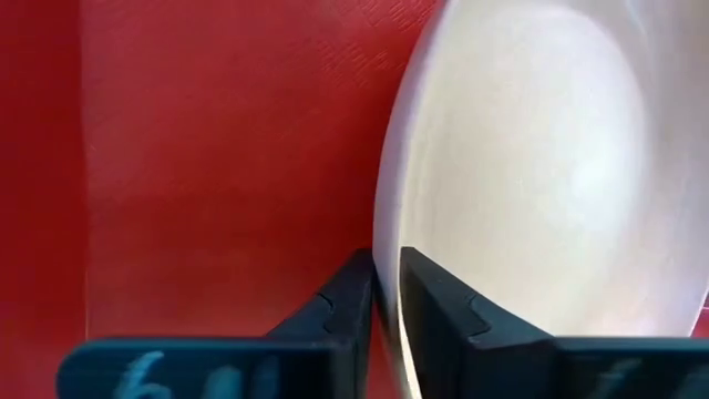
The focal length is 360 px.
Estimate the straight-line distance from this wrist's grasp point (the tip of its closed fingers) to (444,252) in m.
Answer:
0.04

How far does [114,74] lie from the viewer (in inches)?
3.79

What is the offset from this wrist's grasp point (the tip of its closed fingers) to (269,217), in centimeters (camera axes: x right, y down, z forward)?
(-4.0, -1.4, 1.4)

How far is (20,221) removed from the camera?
0.09 m

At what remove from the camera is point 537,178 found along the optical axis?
15.6 cm

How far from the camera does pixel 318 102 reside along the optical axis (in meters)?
0.12

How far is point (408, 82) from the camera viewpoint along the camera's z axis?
103 mm

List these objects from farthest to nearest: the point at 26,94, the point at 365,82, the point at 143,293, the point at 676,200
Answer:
the point at 676,200
the point at 365,82
the point at 143,293
the point at 26,94

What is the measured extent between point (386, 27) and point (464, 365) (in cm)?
11.9

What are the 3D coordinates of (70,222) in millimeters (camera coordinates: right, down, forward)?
(-76, 5, 94)

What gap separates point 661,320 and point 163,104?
0.28 metres

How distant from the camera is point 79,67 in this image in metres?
0.09

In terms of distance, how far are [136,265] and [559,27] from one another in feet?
0.57

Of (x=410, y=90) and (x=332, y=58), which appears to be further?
(x=332, y=58)

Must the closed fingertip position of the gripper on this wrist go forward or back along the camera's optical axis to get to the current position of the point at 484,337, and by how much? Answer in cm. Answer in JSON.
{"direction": "back", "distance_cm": 5.2}

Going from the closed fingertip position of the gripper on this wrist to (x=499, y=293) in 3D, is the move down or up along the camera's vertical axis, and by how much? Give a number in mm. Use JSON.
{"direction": "down", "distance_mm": 21}

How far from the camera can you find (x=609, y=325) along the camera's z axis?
204mm

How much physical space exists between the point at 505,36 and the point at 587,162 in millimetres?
80

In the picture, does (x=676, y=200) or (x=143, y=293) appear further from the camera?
(x=676, y=200)

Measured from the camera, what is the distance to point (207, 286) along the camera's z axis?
0.12m

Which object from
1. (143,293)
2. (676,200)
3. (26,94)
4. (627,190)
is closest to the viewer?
(26,94)

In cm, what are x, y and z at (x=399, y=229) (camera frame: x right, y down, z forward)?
(1.2, 0.8, 10.3)

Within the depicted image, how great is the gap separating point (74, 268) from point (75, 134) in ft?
0.12

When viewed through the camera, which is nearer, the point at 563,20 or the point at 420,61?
the point at 420,61

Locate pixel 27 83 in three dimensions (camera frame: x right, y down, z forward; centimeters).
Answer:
(-8.0, -2.9, 8.6)

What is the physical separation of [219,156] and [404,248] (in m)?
0.06

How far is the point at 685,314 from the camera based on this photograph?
0.21 m
